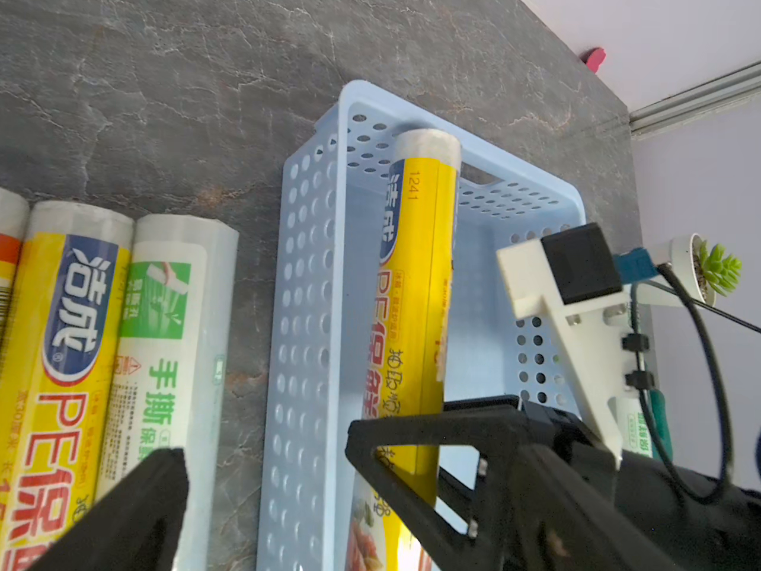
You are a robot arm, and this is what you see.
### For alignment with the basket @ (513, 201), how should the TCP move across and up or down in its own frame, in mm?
Go 141 millimetres right and 32 millimetres down.

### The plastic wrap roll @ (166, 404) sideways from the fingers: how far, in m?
Estimate: 0.072 metres left.

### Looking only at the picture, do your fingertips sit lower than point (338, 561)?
No.

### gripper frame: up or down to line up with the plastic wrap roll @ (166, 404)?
It's down.

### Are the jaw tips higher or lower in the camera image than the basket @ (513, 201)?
The jaw tips are lower in the camera image.

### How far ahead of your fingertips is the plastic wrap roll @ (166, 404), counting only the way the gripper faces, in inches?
I'd say 2.2 inches.

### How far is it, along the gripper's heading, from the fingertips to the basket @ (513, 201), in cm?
24.3 centimetres forward.

